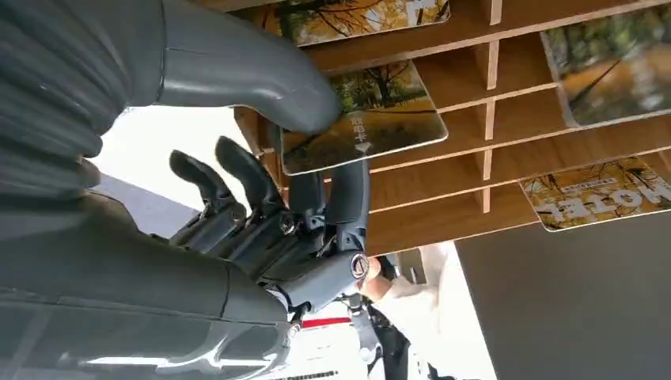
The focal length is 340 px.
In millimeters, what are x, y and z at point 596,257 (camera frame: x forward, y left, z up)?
(252, -194, -48)

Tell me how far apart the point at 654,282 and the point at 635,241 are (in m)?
0.031

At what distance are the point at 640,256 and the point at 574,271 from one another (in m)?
0.044

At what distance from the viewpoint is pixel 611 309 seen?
23.1 centimetres

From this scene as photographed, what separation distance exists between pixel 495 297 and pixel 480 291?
0.011 metres

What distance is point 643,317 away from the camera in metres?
0.223

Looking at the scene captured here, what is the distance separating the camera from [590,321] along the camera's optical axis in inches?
9.07

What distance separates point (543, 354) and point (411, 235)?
4.99 inches

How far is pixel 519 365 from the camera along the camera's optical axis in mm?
229

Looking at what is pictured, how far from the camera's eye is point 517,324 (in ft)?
0.796

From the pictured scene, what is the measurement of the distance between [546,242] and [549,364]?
0.090 m

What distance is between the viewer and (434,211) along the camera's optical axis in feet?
0.682

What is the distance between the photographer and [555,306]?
242mm

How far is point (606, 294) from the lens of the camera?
0.236 meters

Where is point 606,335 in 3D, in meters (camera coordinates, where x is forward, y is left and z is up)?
(0.223, -0.179, -0.094)

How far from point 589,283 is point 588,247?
1.16 inches

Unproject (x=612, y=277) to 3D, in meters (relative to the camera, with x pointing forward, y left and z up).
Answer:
(0.241, -0.197, -0.060)

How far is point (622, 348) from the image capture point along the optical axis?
21.7 cm
